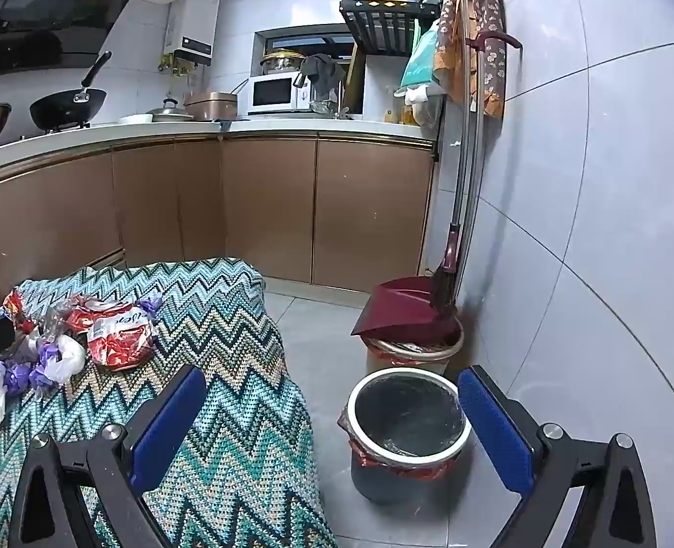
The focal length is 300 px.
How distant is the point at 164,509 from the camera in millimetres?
154

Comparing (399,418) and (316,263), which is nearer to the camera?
(399,418)

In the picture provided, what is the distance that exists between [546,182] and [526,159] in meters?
0.120

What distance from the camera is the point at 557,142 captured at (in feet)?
1.188

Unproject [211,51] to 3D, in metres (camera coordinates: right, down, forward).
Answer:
(-0.778, -1.401, 1.375)

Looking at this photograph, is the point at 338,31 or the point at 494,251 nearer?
the point at 494,251

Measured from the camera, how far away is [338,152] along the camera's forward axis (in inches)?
43.14

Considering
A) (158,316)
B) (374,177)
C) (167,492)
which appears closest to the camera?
(167,492)

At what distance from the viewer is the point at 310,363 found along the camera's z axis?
1008 millimetres

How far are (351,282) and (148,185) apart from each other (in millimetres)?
904

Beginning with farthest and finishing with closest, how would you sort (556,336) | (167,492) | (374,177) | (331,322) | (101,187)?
1. (331,322)
2. (374,177)
3. (101,187)
4. (556,336)
5. (167,492)

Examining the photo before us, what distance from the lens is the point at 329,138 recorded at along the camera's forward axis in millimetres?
1082

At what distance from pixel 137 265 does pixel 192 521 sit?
911 mm

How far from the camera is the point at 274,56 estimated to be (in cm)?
146.0

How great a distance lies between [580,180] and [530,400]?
335 mm

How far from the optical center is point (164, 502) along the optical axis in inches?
6.29

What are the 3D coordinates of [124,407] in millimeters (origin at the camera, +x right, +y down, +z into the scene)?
(-226, 140, 238)

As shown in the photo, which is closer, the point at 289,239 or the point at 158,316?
the point at 158,316

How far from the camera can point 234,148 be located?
1.176 metres

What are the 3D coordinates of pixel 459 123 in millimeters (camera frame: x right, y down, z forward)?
(381, -470, 795)

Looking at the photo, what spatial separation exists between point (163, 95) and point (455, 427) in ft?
6.535

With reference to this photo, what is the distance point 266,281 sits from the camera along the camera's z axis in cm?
140.8

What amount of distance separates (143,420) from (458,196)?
0.695 meters
